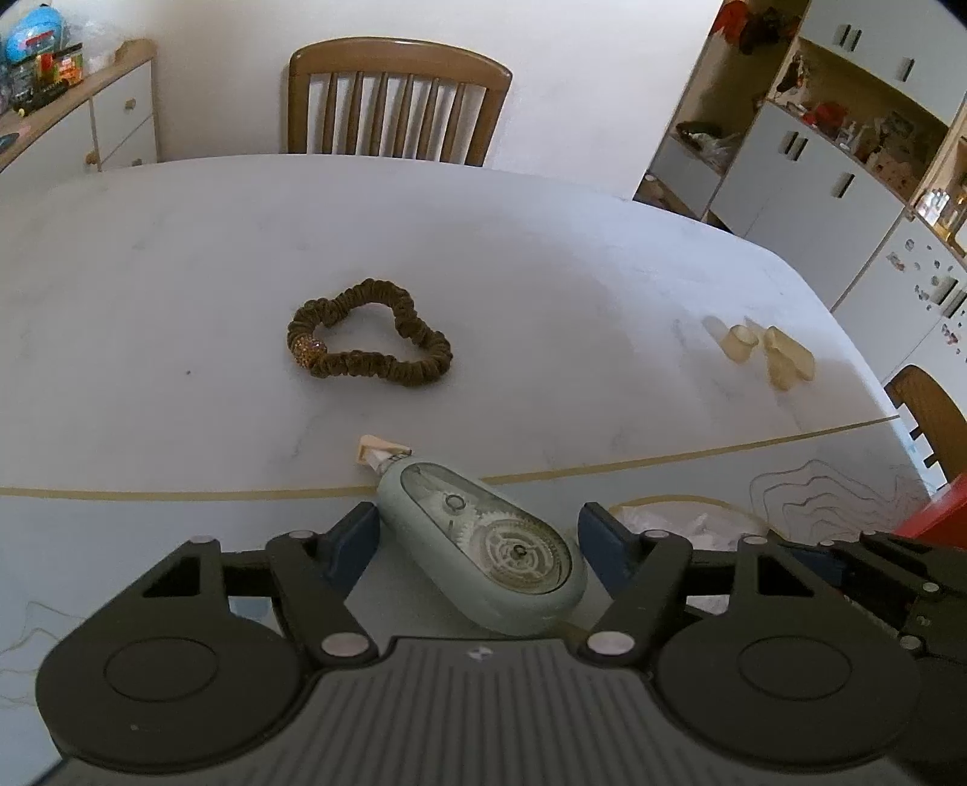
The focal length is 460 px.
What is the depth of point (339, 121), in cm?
81.3
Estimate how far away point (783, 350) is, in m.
0.313
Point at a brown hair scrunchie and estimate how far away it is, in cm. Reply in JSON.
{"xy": [310, 353], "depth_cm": 19.6}
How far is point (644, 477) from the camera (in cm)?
21.6
